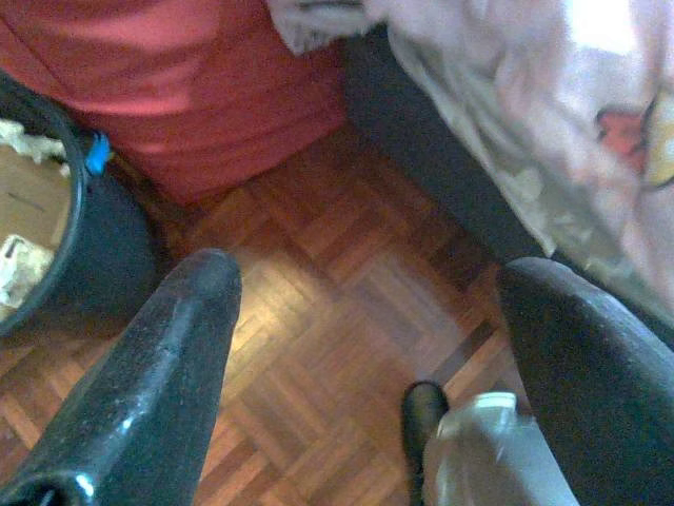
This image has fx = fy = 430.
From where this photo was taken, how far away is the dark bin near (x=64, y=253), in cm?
Roughly 38.3 cm.
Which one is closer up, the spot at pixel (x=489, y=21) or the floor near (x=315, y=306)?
The spot at pixel (x=489, y=21) is closer.
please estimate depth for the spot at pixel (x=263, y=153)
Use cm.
Looks like 66.7 cm.
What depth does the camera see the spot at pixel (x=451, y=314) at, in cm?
Maybe 65.4 cm.
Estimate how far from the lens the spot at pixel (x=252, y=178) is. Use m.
I'd say 0.717 m.
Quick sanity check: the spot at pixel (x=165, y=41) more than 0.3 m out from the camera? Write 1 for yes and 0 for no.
1
